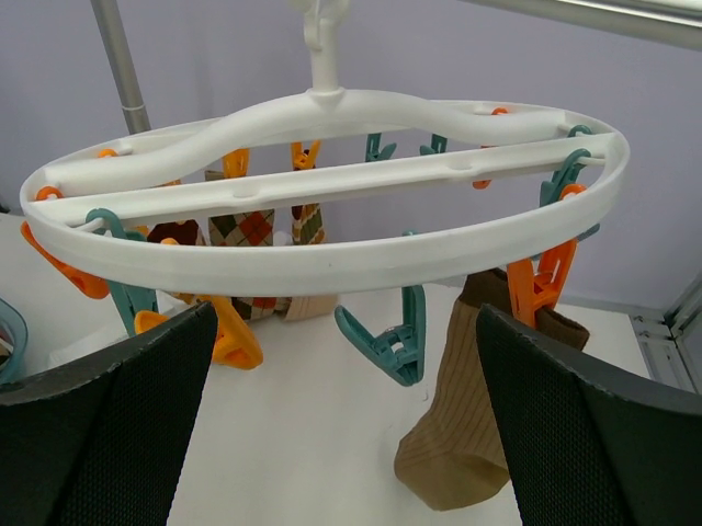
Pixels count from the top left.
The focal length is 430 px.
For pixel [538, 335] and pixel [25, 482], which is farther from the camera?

Pixel [538, 335].

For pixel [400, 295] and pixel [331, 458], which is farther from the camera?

Pixel [400, 295].

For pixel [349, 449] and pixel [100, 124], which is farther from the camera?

Pixel [100, 124].

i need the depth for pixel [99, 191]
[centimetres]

23.4 cm.

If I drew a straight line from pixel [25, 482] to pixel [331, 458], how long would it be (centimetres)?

44.4 cm.

